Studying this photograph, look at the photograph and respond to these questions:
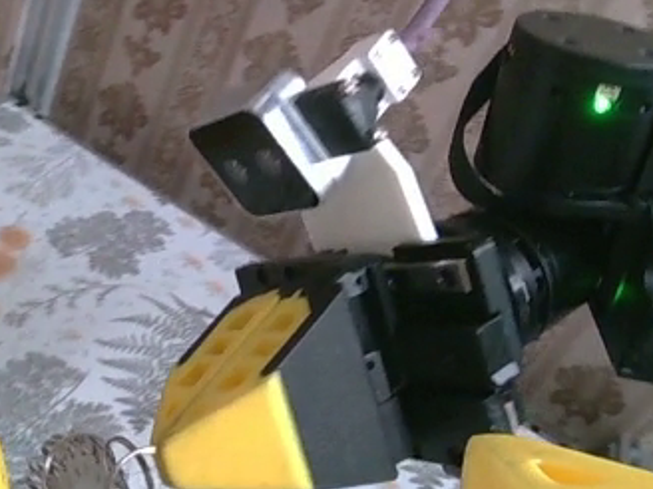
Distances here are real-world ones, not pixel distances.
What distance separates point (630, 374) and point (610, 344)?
0.048 feet

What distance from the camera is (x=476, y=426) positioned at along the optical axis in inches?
9.33

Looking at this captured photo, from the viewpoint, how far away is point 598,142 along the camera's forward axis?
273 millimetres

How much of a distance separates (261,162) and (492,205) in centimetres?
10.0

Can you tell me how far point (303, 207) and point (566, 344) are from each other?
0.588m

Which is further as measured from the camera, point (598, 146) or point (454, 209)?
point (454, 209)

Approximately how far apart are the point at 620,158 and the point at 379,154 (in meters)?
0.086

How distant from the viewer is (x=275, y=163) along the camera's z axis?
0.804 feet

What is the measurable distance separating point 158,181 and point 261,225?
0.135 metres

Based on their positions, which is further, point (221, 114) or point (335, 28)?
point (335, 28)

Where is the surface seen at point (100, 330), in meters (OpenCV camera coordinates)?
(-0.179, 0.069, 0.603)

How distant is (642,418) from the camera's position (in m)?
0.789

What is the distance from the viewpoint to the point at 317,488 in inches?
8.54

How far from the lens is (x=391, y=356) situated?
248 mm

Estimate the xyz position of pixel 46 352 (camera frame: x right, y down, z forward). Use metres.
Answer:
(-0.208, 0.081, 0.560)

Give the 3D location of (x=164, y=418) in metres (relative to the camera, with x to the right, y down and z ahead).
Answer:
(-0.047, 0.050, 0.221)

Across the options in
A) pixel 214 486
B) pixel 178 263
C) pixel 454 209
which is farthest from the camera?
pixel 454 209

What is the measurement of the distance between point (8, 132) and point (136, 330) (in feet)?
0.952

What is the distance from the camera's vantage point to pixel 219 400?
214 mm

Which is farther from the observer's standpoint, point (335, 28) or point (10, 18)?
point (10, 18)

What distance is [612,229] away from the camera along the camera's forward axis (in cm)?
31.6

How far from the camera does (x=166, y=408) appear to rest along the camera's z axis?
225mm

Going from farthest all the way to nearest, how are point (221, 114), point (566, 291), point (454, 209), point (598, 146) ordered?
point (454, 209), point (566, 291), point (598, 146), point (221, 114)
